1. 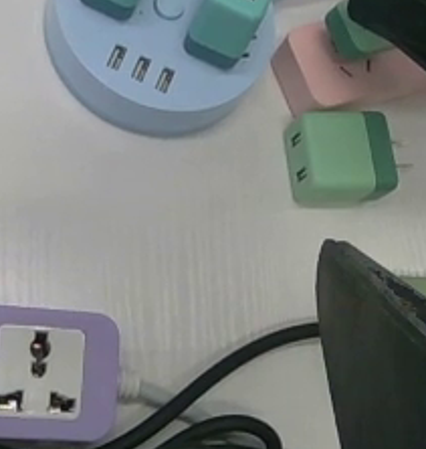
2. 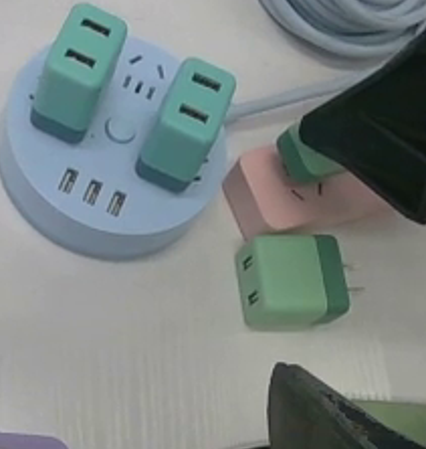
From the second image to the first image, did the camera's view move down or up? Down
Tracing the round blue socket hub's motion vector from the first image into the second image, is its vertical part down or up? Down
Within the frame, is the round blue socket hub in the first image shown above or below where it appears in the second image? Above
